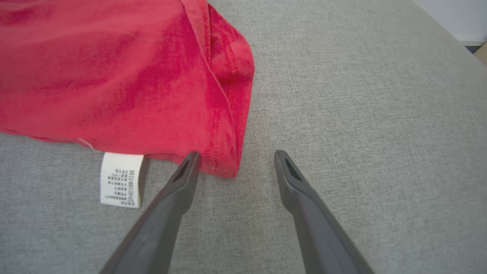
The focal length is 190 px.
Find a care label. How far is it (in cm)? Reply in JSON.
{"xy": [120, 178], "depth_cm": 11.5}
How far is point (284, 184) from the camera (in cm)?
9.0
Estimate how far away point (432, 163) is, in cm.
12.6
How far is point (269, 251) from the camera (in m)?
0.109
